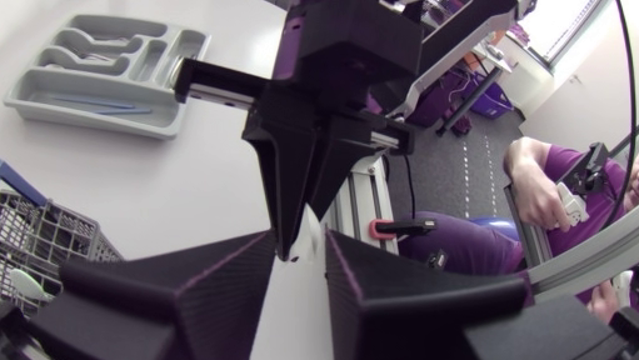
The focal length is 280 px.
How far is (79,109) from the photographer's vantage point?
0.34m

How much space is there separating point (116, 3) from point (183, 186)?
61.6 cm

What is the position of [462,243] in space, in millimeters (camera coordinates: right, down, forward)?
(401, 183, 716)

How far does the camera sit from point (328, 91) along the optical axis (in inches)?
5.89

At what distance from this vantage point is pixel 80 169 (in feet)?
1.00

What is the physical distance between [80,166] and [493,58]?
75.46 inches

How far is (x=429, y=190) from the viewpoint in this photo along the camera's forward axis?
1594 millimetres

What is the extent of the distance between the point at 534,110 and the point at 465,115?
1590mm

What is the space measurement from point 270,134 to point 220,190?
0.27 meters

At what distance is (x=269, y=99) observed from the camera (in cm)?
14.1

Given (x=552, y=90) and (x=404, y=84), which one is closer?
(x=404, y=84)

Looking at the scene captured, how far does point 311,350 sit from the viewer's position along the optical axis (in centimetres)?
31.7

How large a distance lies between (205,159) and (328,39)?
336 millimetres

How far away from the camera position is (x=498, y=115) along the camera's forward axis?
8.016 feet

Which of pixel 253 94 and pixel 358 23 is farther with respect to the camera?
pixel 253 94

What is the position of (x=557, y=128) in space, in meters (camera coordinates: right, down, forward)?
(2.677, -0.526, 2.319)

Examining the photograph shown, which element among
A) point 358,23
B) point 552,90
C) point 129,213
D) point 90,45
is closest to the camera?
point 358,23

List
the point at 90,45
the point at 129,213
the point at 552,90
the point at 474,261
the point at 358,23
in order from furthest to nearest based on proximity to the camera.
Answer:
the point at 552,90, the point at 474,261, the point at 90,45, the point at 129,213, the point at 358,23

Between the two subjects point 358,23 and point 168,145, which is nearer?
point 358,23

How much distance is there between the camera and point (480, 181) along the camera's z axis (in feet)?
6.05

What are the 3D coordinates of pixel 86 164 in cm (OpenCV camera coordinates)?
(-34.2, -1.6, 31.4)

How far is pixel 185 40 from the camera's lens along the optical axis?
49.2cm

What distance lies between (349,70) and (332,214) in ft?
1.02
